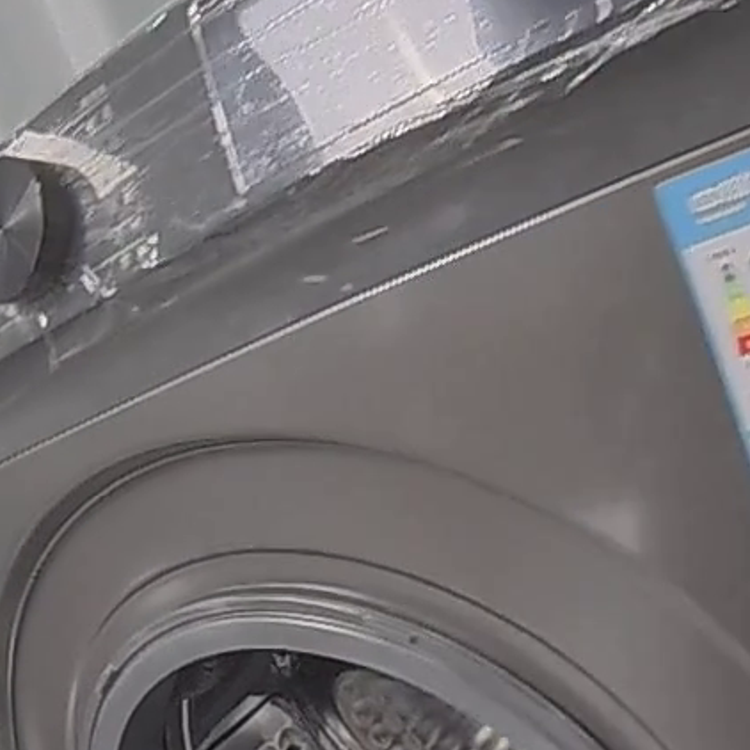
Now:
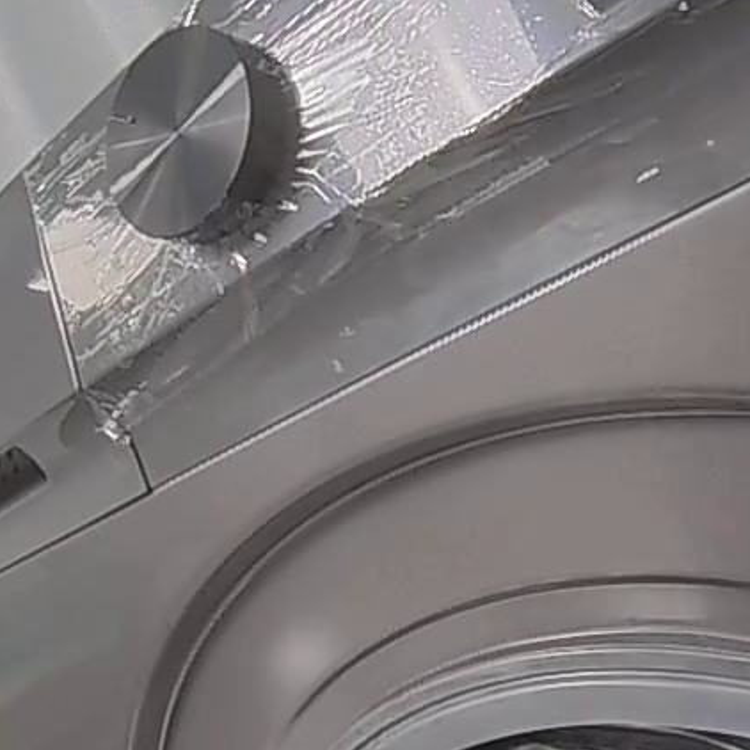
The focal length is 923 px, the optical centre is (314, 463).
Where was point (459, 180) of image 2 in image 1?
[179, 277]
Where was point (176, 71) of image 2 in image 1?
[1, 184]
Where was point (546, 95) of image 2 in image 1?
[227, 231]
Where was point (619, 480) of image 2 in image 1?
[287, 487]
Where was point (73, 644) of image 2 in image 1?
out of view
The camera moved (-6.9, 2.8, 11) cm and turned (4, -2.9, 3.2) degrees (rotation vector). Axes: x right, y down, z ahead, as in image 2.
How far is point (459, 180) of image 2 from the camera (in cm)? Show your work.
In image 1: (179, 277)
Lens distortion: too large to triangulate
Depth ≈ 21.4 cm
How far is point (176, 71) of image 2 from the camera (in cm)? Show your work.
In image 1: (1, 184)
Lens distortion: too large to triangulate
Depth ≈ 24.1 cm
